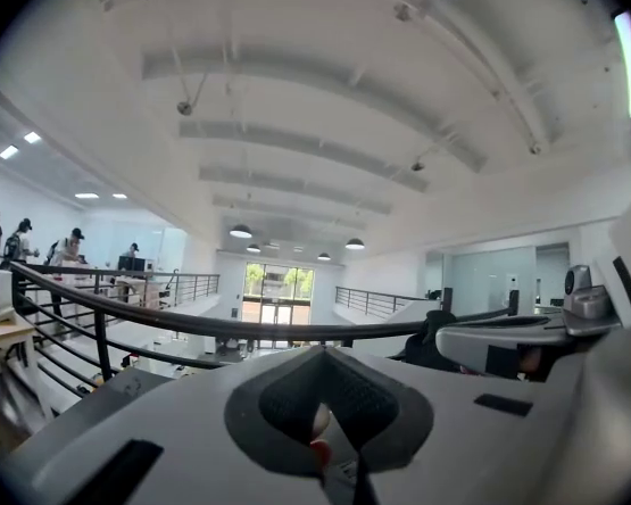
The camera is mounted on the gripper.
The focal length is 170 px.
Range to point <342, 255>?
7.62 metres

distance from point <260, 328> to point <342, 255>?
7.02 metres

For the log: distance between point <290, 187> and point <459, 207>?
4.02 metres

